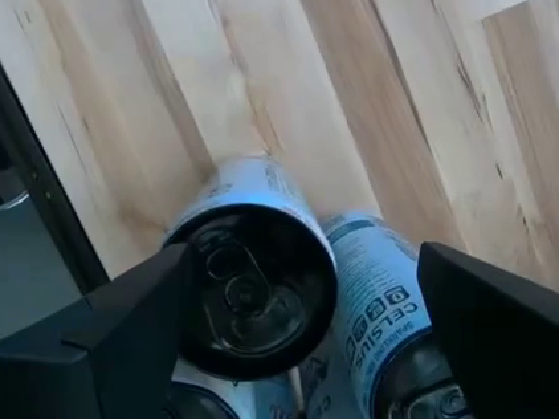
> If a tool sweeps the silvery can at (376, 312) leftward in the camera image, does the silvery can at (376, 312) get closer to the dark-topped can at (256, 277)?
yes
> Which of the silvery can at (376, 312) or the dark-topped can at (256, 277) could be slid left, as the camera sees it, without getting any closer to the other?
the dark-topped can
